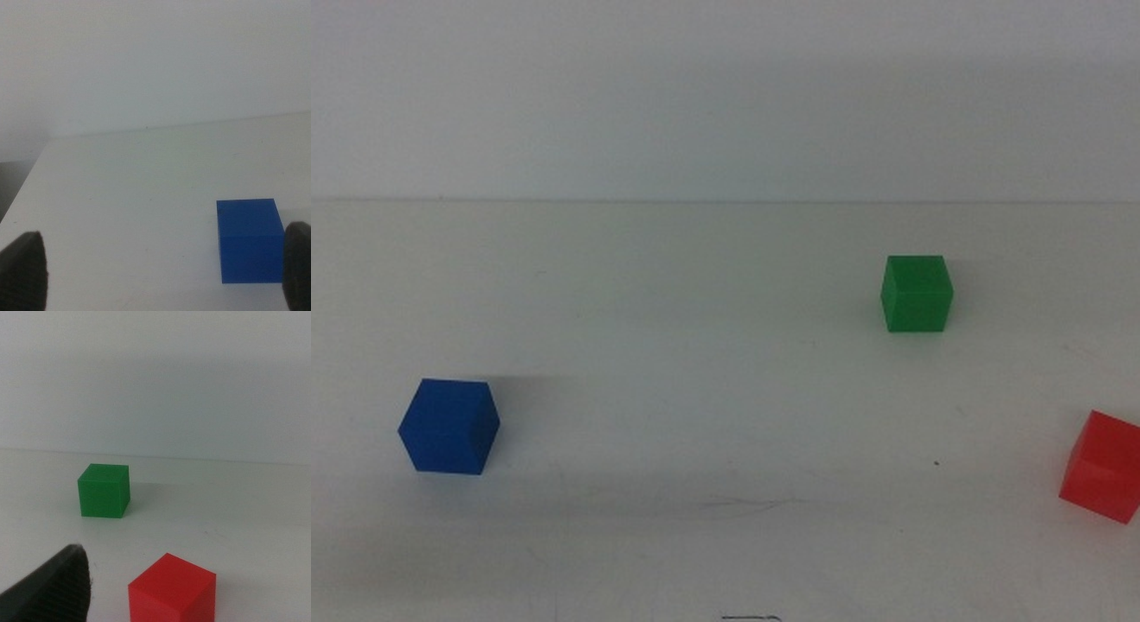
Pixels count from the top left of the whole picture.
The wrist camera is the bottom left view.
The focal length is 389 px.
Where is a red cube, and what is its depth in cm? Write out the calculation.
Position in the image: (172, 589)
Opposite edges: (128, 587), (215, 587)
Span in pixels = 215 - 128 = 87 px
Physical span: about 6.6 cm
Depth = focal length * physical span / span in pixels = 389 * 6.6 / 87 = 29.5 cm
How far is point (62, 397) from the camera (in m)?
0.642
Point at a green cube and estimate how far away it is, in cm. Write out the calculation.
Position in the image: (103, 491)
Opposite edges: (104, 464), (104, 516)
Span in pixels = 516 - 464 = 52 px
Physical span: about 6.6 cm
Depth = focal length * physical span / span in pixels = 389 * 6.6 / 52 = 49.4 cm
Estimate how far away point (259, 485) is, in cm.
57.0
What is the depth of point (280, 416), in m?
0.619
